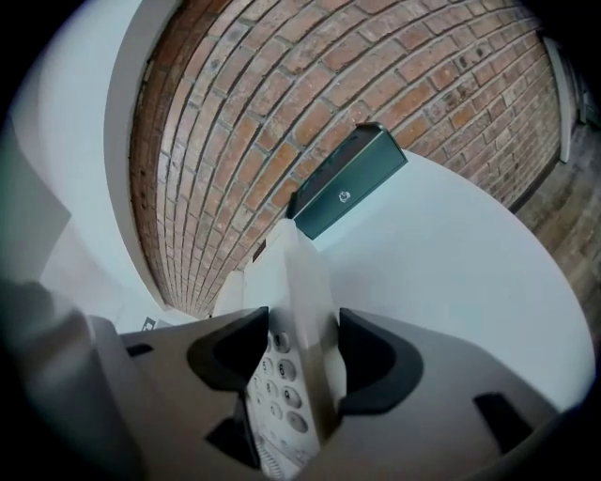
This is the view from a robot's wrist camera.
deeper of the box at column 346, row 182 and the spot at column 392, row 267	The box at column 346, row 182
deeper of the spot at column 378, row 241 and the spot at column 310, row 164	The spot at column 310, row 164
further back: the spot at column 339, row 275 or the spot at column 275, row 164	The spot at column 275, row 164
